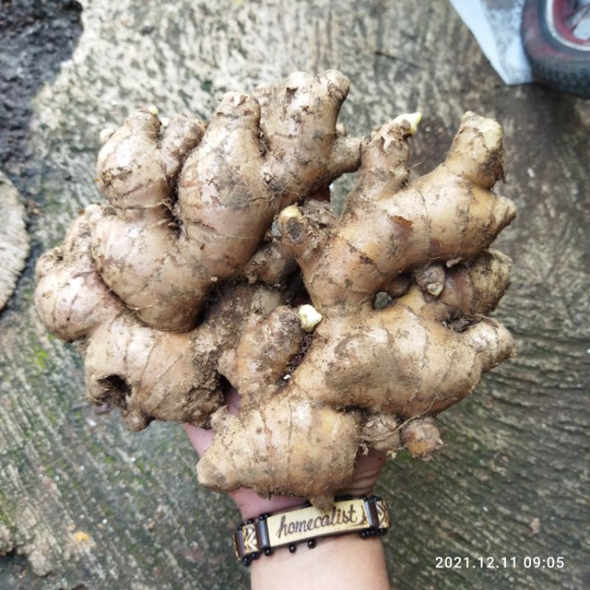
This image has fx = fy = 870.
- What's the real length of the beaded bracelet, longest dimension, in cm? Roughly is fine. Answer in a sentence.
- It comes to about 7 centimeters.
- Quick check: width of the fresh ginger root, in cm? Roughly is fine. Tell me briefly.
- Around 19 centimeters across.
- I want to know how far the beaded bracelet at pixel (310, 526) is from the fresh ginger root at pixel (245, 266). In cm, please. Roughly is fine. Answer in a sentence.
- It comes to 11 centimeters.
